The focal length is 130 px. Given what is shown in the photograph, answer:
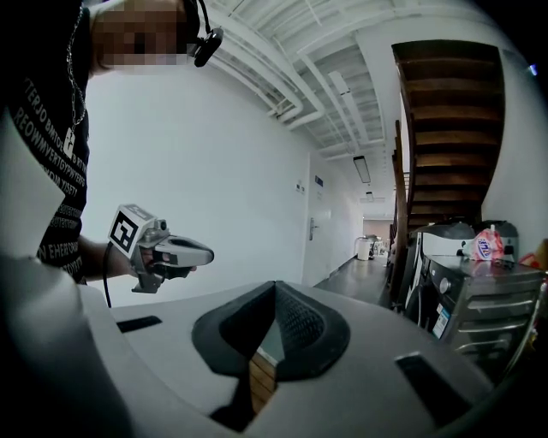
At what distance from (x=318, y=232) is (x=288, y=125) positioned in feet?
5.358

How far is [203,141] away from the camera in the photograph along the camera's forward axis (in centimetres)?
79.1

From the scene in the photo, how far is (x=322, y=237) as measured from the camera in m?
2.149

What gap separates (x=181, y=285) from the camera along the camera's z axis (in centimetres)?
69.7

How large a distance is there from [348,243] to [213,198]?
3874 mm

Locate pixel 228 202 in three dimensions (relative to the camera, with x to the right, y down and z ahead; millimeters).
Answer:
(-355, -134, 954)

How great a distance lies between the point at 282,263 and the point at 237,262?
0.570 metres

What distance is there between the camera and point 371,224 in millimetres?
4744

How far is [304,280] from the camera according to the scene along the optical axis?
175.6cm

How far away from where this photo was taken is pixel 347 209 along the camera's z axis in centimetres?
337.1

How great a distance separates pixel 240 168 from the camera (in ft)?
3.355

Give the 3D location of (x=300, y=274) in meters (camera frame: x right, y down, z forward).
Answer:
(0.352, 0.748, 1.673)

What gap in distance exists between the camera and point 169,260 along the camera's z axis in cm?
18.3

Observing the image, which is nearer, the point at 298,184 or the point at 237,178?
the point at 237,178

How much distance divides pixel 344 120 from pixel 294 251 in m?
1.744

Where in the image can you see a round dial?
(444,285)

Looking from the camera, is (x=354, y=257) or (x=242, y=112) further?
(x=354, y=257)

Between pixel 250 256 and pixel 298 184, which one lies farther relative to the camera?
pixel 298 184
